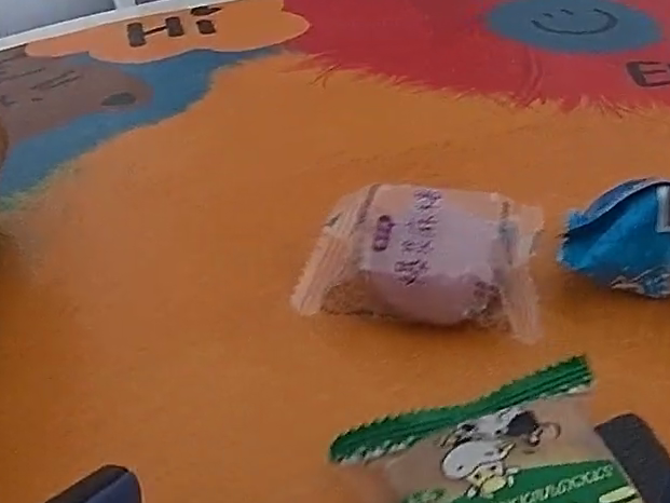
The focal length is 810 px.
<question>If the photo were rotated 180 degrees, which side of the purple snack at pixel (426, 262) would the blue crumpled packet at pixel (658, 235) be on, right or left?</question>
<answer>left</answer>
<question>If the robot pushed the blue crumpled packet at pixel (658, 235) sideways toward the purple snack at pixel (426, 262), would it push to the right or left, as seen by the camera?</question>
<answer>left</answer>
